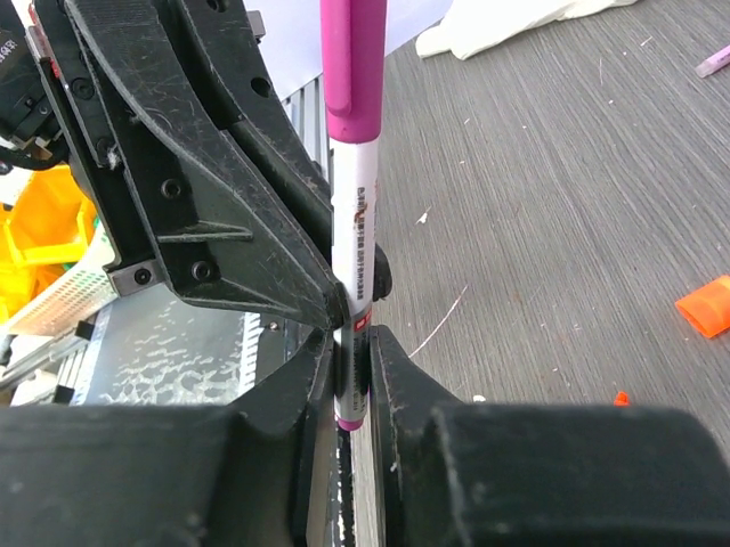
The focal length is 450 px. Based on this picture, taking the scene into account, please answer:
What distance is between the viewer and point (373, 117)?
8.6cm

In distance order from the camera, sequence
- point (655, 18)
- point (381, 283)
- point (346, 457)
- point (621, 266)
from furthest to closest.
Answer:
point (655, 18), point (346, 457), point (621, 266), point (381, 283)

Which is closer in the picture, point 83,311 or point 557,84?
point 557,84

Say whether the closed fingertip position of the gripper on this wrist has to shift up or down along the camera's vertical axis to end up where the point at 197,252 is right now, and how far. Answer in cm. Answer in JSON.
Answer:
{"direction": "up", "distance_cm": 2.7}

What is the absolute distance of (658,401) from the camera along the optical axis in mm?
263

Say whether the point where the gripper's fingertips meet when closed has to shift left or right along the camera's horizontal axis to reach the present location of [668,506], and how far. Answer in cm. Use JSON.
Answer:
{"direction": "right", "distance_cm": 2.3}

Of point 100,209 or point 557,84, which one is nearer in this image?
point 100,209

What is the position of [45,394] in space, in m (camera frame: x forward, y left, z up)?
(0.700, 0.496, -0.184)

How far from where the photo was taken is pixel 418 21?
25.26 inches

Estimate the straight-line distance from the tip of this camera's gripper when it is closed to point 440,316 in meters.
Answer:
0.24

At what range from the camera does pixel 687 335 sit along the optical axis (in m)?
0.27

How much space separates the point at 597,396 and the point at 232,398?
350 mm

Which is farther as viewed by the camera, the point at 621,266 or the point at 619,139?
the point at 619,139

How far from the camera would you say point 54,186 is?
0.79 metres

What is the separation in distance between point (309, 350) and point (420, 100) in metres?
0.49

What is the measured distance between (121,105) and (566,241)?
0.31 meters

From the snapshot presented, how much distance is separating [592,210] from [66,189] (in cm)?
84.0

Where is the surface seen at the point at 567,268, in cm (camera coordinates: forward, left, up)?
(33.3, -15.6, 0.8)

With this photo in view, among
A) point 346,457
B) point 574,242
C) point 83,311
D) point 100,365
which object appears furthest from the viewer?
point 83,311

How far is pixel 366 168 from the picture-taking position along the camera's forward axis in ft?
0.30

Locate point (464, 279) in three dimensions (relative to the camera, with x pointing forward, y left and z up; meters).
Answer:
(0.381, -0.090, -0.001)

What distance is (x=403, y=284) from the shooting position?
1.370ft

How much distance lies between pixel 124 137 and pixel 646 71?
0.41 m

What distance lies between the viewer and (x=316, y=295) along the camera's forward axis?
0.367ft

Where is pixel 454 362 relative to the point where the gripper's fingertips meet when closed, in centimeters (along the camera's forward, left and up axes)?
(20.1, -7.7, -4.8)

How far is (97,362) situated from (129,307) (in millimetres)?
98

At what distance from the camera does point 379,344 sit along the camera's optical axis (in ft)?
0.39
